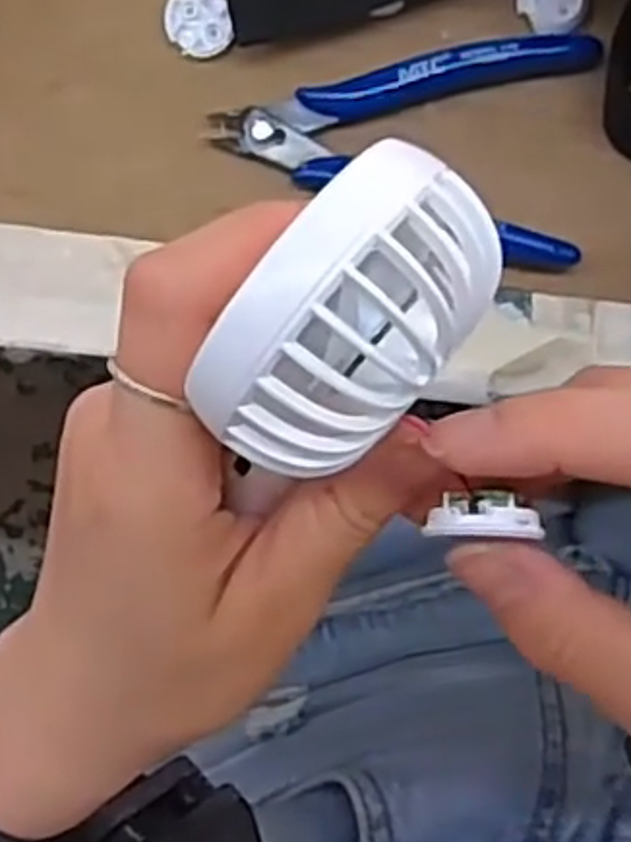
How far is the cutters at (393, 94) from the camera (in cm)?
34.2
